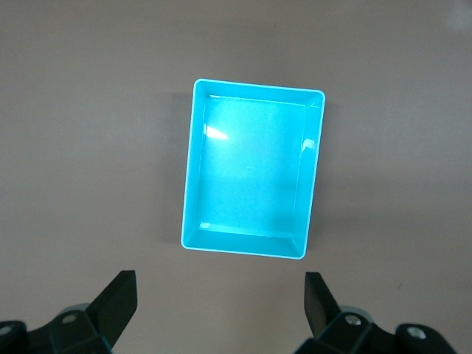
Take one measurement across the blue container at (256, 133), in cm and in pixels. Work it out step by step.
Real size ~ 24.7 cm
Opposite edges: (187, 163), (314, 175)
Apparent size = sqrt((314 - 187)**2 + (175 - 163)**2) = 128 px
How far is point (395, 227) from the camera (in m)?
0.652
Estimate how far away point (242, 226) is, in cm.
65.1
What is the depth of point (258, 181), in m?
0.639
